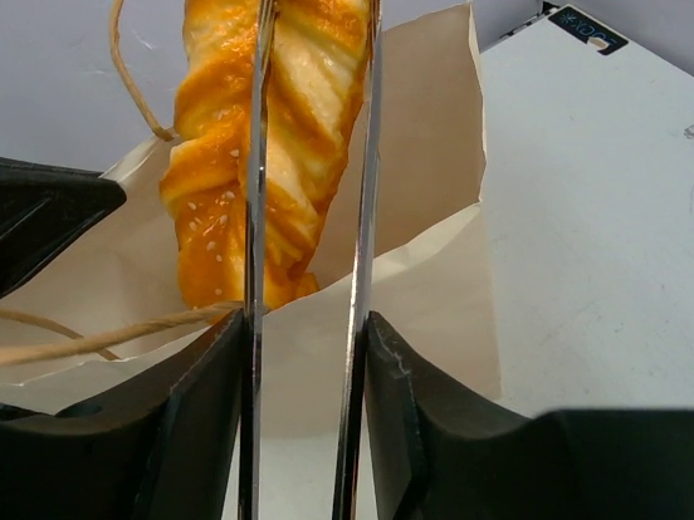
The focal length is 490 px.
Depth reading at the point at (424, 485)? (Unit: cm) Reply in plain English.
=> In this image, the depth of the point at (424, 485) is roughly 6.5 centimeters.
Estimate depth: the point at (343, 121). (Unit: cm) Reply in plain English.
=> The range from the camera to the point at (343, 121) is 18.4 centimeters.
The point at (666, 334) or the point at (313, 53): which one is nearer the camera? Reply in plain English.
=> Of the point at (666, 334) and the point at (313, 53), the shallower in depth is the point at (313, 53).
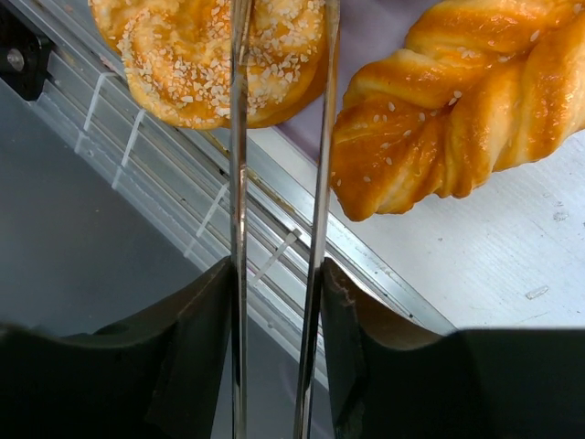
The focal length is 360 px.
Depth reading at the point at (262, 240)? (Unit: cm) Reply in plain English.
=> In this image, the depth of the point at (262, 240) is roughly 30.8 centimeters.
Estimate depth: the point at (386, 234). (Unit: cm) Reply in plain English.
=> The range from the camera to the point at (386, 234) is 25.8 centimeters.
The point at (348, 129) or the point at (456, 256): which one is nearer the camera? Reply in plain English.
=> Of the point at (348, 129) and the point at (456, 256), the shallower in depth is the point at (348, 129).
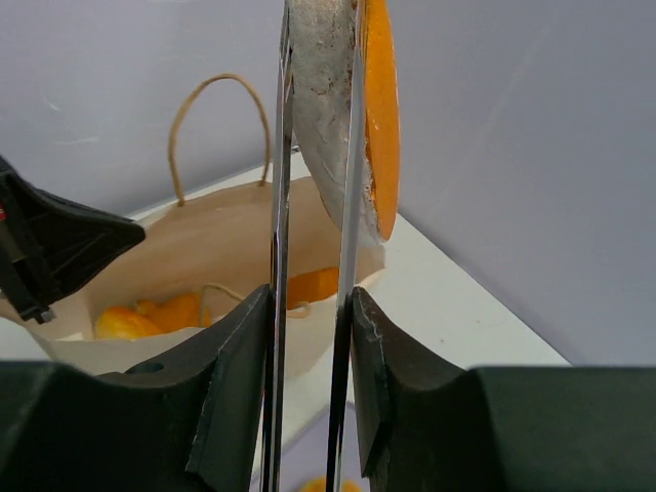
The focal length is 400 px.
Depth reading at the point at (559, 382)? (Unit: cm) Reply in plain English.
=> In this image, the depth of the point at (559, 382) is roughly 3.4 centimeters.
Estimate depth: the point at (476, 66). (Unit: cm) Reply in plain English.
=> The range from the camera to the point at (476, 66) is 61.7 centimeters.
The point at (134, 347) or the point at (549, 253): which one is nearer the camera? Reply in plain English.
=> Of the point at (134, 347) and the point at (549, 253), the shallower in depth is the point at (134, 347).
